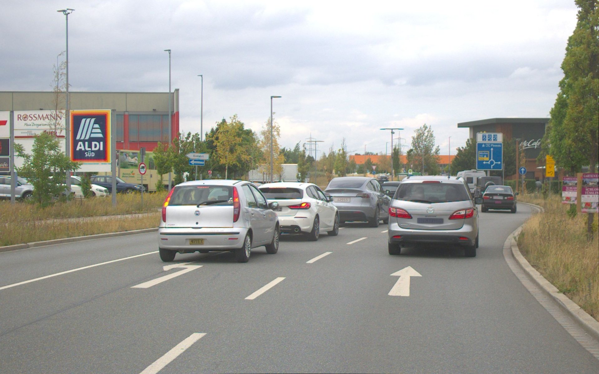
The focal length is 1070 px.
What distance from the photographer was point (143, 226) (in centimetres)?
3261

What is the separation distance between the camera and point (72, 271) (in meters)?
17.3

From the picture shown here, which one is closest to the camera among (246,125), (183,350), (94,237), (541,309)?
(183,350)

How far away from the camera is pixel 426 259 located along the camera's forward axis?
20650mm

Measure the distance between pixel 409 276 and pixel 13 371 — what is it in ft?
31.3

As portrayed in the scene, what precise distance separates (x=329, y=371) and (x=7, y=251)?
16073 millimetres

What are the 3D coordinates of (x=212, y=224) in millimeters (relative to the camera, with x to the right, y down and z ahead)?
(-1467, 714, 18499)

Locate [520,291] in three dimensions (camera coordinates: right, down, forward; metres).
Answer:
(3.09, 1.50, 14.79)

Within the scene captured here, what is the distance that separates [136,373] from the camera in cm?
819

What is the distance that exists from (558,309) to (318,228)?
12893 millimetres

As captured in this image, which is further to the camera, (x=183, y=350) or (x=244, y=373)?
(x=183, y=350)

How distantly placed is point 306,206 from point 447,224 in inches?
232

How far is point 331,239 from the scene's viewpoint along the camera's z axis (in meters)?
26.9

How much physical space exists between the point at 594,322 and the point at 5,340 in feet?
19.2

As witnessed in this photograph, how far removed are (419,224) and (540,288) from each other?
5195 millimetres

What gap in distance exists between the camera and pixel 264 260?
1966cm

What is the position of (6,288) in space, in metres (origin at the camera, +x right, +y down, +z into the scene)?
(-3.98, 1.43, 14.60)

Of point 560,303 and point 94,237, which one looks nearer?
point 560,303

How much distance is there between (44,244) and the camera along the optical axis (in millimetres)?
25220

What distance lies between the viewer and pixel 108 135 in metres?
48.1

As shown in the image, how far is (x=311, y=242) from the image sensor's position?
83.5ft

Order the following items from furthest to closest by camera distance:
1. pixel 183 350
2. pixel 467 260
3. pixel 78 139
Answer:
pixel 78 139 > pixel 467 260 > pixel 183 350

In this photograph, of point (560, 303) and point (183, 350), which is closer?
point (183, 350)
